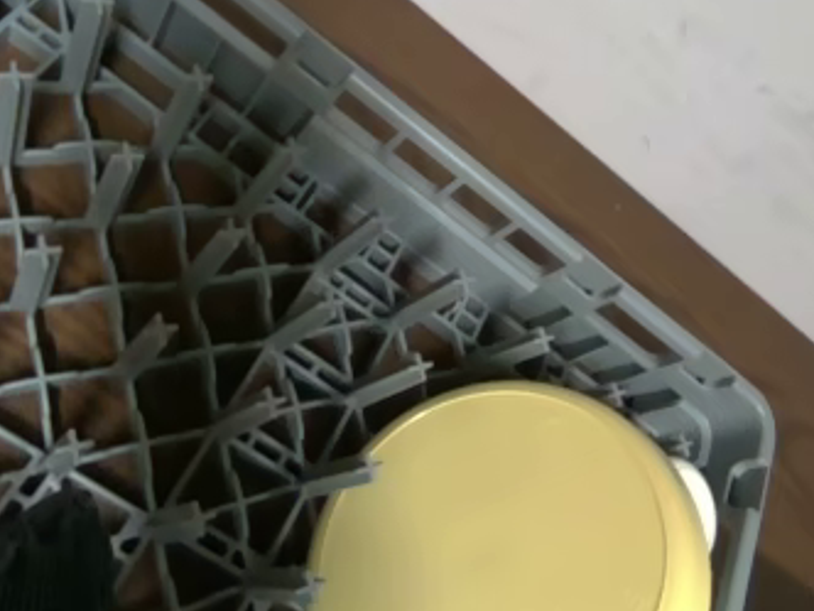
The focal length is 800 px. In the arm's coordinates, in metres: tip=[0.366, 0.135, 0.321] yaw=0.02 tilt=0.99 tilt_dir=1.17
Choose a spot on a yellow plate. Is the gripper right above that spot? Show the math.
Yellow plate: pixel (513, 570)
Where the gripper would land: (65, 569)
Error right in the picture ≈ 0.158 m
Error up in the picture ≈ 0.001 m
Picture right, in the arm's axes = (cos(yaw), sin(yaw)) = (cos(0.02), sin(0.02)) = (1.000, 0.020)
Picture up, in the arm's axes = (-sin(yaw), cos(yaw)) = (-0.020, 1.000)
Move = error right × picture right + error up × picture up = 0.158 × (1.000, 0.020) + 0.001 × (-0.020, 1.000) = (0.158, 0.004) m
Goal = tip + move = (0.366, 0.135) + (0.158, 0.004) = (0.524, 0.139) m
Distance to move = √(0.158² + 0.004²) = 0.158 m
Lined up (within 0.02 m)? 0.158 ≥ 0.02, so no
